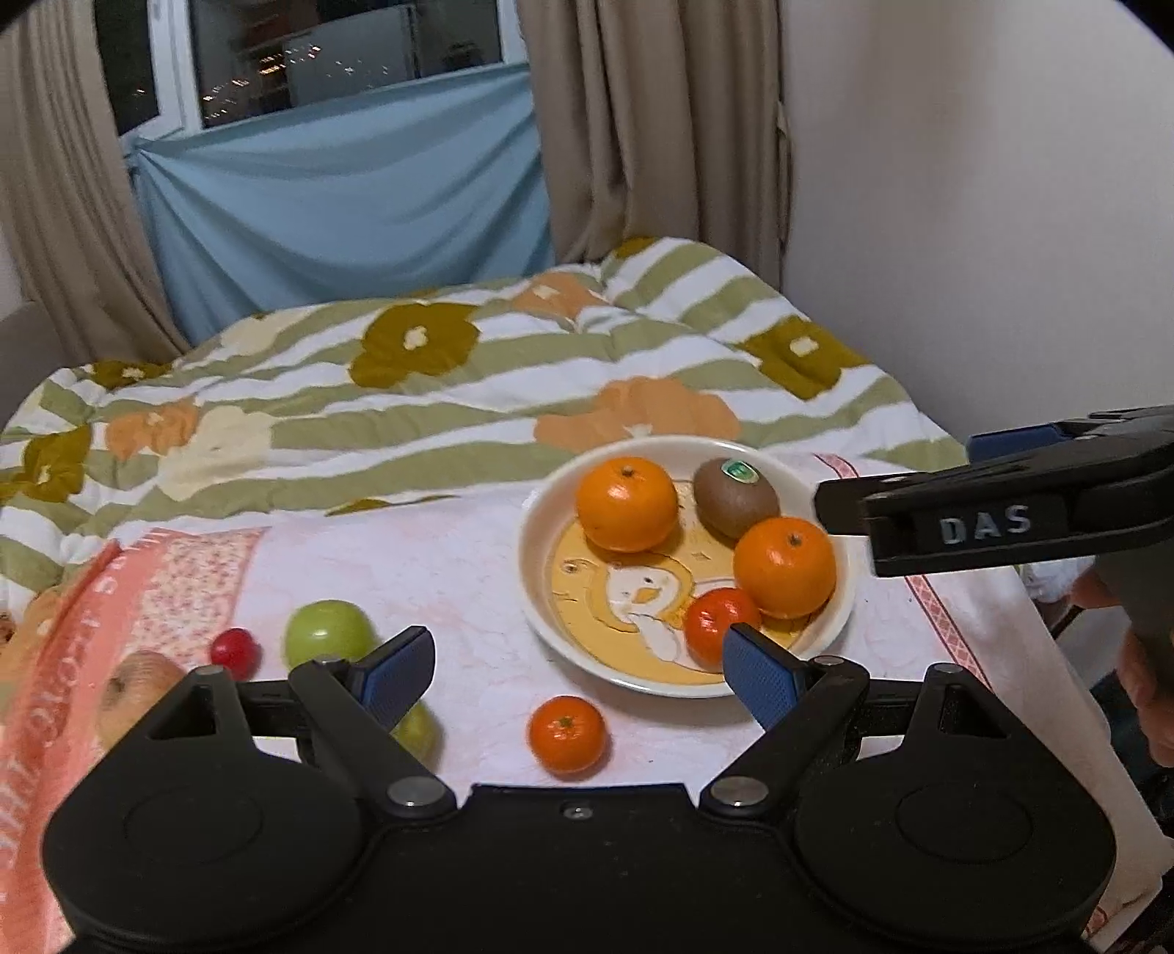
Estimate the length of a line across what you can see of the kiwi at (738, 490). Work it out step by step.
Physical size ≈ 4.8 cm
Edges: (698, 515), (763, 476)
Apparent size = sqrt((763 - 698)^2 + (515 - 476)^2) = 76 px
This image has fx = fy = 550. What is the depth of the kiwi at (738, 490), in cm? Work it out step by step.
Depth = focal length * physical size / apparent size = 550 * 4.8 / 76 = 34.7 cm
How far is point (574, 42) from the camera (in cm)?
88.1
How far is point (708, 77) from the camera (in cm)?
100.6
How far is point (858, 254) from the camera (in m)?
1.037
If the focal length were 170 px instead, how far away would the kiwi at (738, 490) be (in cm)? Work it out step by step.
Depth = focal length * physical size / apparent size = 170 * 4.8 / 76 = 10.7 cm
